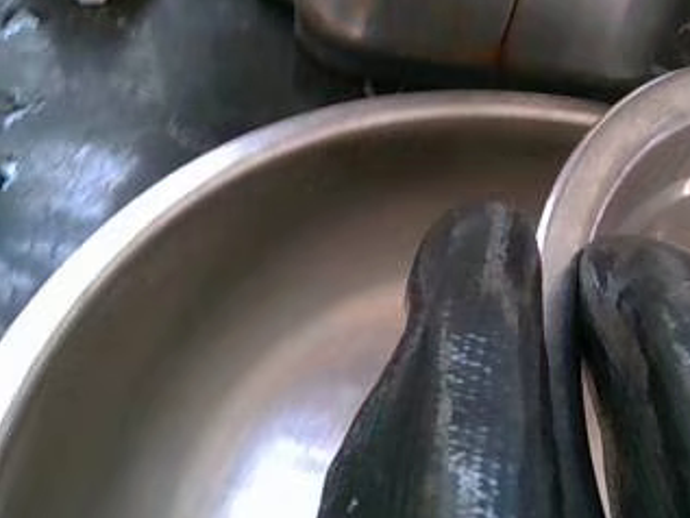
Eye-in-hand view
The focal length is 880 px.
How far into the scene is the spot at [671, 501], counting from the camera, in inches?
About 2.5 inches.
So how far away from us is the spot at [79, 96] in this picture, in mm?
About 212 millimetres.
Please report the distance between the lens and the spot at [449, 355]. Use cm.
It's roughly 6.8 centimetres from the lens.
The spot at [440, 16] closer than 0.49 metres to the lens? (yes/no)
yes
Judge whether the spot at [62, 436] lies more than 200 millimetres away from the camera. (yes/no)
no
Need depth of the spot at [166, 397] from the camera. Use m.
Estimated at 0.136 metres.
